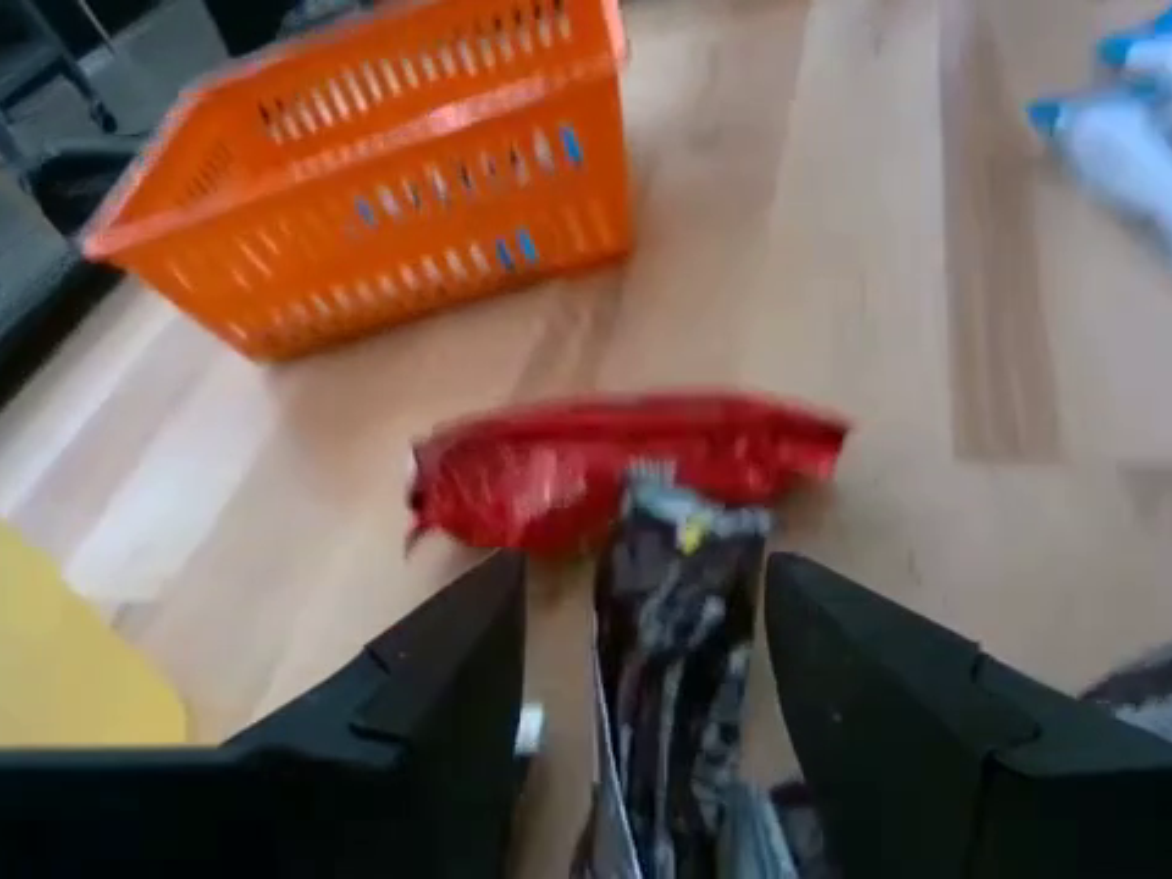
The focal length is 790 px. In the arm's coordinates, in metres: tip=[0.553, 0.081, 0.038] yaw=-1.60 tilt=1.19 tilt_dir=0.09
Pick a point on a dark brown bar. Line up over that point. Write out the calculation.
Dark brown bar: pixel (670, 648)
Going straight down, the gripper lands at: (675, 649)
Gap right in the image ≈ -0.001 m
Gap up in the image ≈ 0.001 m
Image right, in the arm's axes = (cos(yaw), sin(yaw)) = (cos(-1.60), sin(-1.60)) = (-0.029, -1.000)
Image up, in the arm's axes = (-sin(yaw), cos(yaw)) = (1.000, -0.029)
Move = gap right × image right + gap up × image up = -0.001 × (-0.029, -1.000) + 0.001 × (1.000, -0.029) = (0.001, 0.001) m
Target = tip + move = (0.553, 0.081) + (0.001, 0.001) = (0.554, 0.082) m
Length of the move = √(0.001² + 0.001²) = 0.001 m
Lined up before the move (within 0.02 m)? 0.001 < 0.02, so yes
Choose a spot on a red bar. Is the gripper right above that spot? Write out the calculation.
Red bar: pixel (618, 465)
Going straight down, the gripper lands at: (675, 649)
Gap right in the image ≈ -0.006 m
Gap up in the image ≈ 0.039 m
Image right, in the arm's axes = (cos(yaw), sin(yaw)) = (cos(-1.60), sin(-1.60)) = (-0.029, -1.000)
Image up, in the arm's axes = (-sin(yaw), cos(yaw)) = (1.000, -0.029)
Move = gap right × image right + gap up × image up = -0.006 × (-0.029, -1.000) + 0.039 × (1.000, -0.029) = (0.039, 0.005) m
Target = tip + move = (0.553, 0.081) + (0.039, 0.005) = (0.592, 0.086) m
Length of the move = √(0.039² + 0.005²) = 0.039 m
Lined up (within 0.02 m)? 0.039 ≥ 0.02, so no
